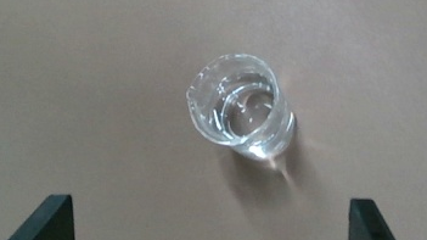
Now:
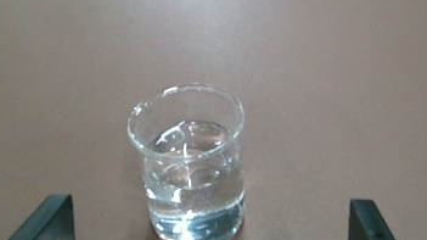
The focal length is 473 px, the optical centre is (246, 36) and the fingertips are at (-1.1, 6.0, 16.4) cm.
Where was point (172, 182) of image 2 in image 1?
[239, 138]
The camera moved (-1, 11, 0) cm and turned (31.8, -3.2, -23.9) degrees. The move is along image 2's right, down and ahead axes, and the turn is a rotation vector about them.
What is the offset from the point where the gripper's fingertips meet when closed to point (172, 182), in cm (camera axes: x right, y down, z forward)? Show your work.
Same point in image 1: (239, 138)
Lens distortion: small
Corrected for the turn = (239, 138) rotated by (-31.8, 3.2, 23.9) degrees = (145, 469)
Disparity in y = 469 - 182 = 287 px
Pixels from centre = 469 - 36 = 433 px
Depth = (focal length * move down - pixels from centre * move ahead) / disparity = (473 * 11 - 433 * 0) / 287 = (5203 - 0) / 287 = 5203 / 287 = 18.1 cm
Right of the camera = (x - centre x) * depth / focal length = (172 - 246) * 18.1 / 473 = -2.8 cm
Down from the camera = (y - centre y) * depth / focal length = (182 - 36) * 18.1 / 473 = 5.6 cm
From the fingertips = (right, down, depth) - fingertips = (-2.8, 5.6, 18.1) - (-1.1, 6.0, 16.4) = (-1.7, -0.4, 1.7) cm
Between the fingers? no
